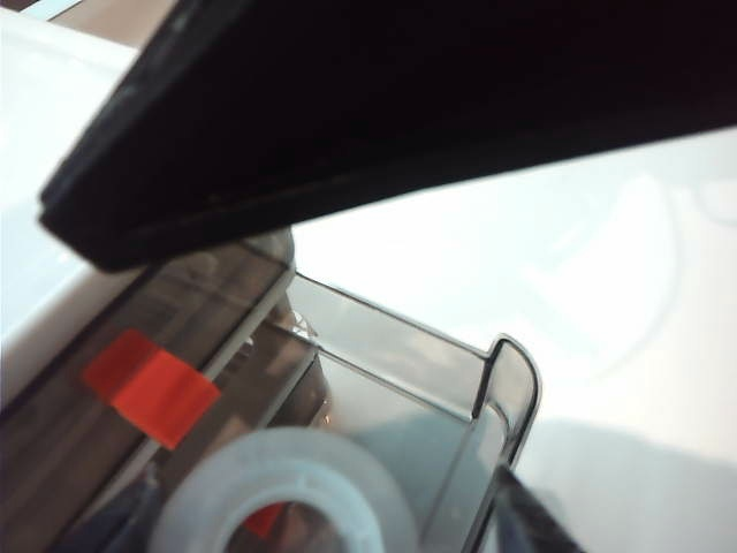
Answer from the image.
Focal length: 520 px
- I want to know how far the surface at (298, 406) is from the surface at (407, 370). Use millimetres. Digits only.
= 59
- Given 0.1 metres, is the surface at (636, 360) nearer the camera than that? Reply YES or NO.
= NO.
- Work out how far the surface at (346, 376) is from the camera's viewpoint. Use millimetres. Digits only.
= 252
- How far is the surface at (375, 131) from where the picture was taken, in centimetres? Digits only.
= 5.9
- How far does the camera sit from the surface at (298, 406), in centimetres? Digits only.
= 21.7
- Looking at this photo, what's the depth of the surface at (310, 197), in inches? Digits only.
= 2.4
